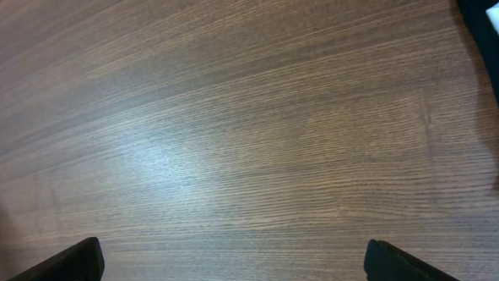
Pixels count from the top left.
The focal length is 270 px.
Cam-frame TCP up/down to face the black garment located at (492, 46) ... up
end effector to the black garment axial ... 14.4 centimetres
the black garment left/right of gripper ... right
